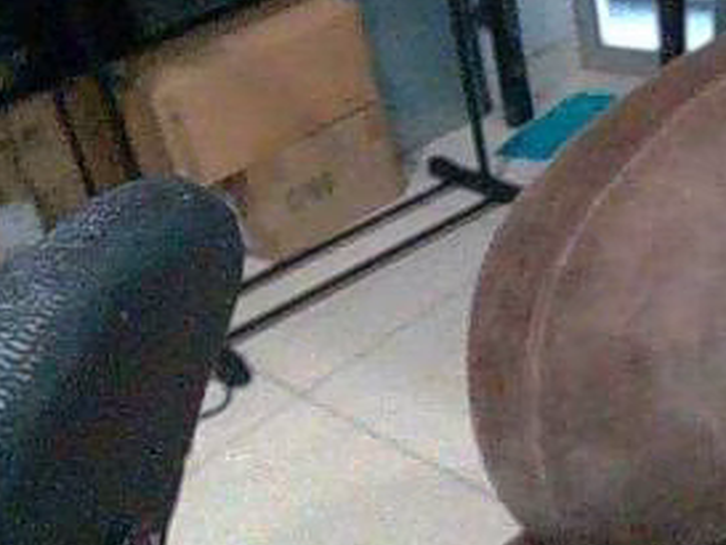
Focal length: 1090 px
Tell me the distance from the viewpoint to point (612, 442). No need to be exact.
around 69 centimeters
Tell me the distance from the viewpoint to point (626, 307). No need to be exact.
around 67 centimeters
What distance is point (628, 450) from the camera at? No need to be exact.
around 69 centimeters
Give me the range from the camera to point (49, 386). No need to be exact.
around 7 centimeters
